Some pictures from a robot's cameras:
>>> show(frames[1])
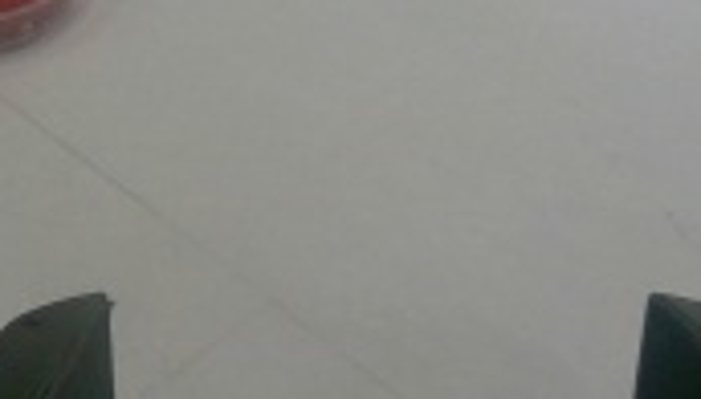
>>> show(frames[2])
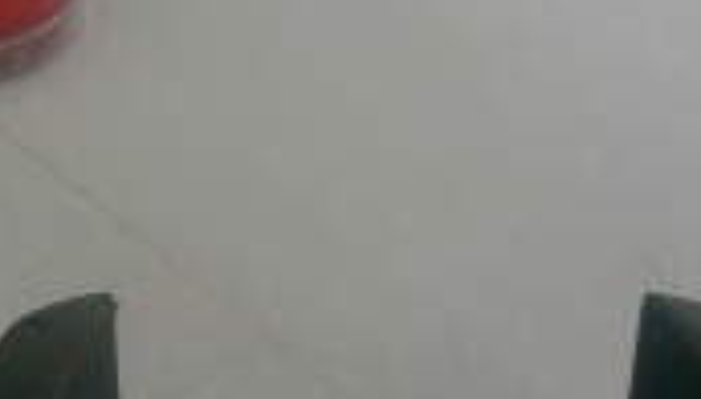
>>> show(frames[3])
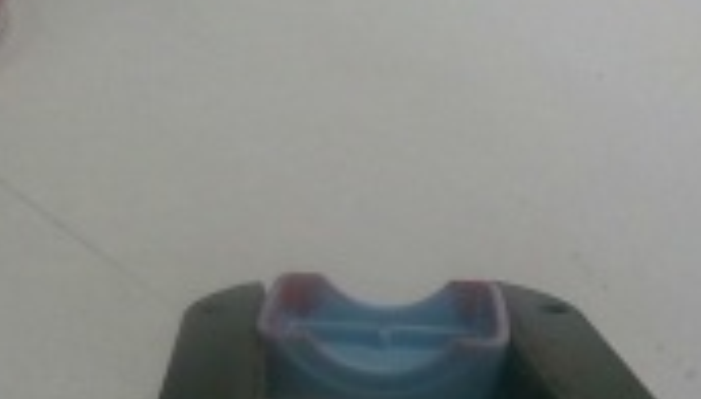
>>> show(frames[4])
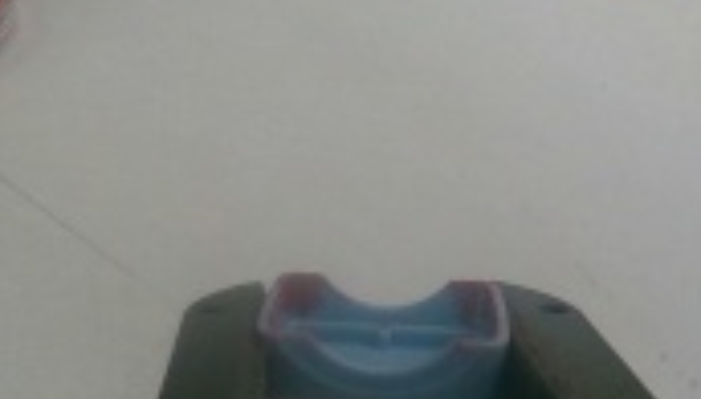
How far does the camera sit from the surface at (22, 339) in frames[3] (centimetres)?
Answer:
16.8 cm
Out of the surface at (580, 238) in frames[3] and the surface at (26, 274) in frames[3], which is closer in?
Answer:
the surface at (26, 274) in frames[3]
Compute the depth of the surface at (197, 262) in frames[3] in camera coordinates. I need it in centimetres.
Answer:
19.6 cm
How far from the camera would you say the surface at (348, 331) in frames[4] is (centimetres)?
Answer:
8.1 cm
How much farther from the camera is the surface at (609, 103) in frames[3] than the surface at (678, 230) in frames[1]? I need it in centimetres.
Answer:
8.4 cm
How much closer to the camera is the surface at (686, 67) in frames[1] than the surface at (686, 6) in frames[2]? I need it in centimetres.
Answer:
6.5 cm
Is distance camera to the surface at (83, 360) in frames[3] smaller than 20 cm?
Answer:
yep
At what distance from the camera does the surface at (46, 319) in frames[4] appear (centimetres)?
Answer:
17.5 cm
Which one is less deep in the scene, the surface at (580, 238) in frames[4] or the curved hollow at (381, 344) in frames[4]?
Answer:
the curved hollow at (381, 344) in frames[4]
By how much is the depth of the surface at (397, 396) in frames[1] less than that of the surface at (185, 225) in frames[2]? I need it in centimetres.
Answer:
4.1 cm
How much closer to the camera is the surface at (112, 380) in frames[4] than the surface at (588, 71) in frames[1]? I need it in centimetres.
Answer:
8.9 cm
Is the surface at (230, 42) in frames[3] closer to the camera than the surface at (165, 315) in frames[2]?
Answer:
nope
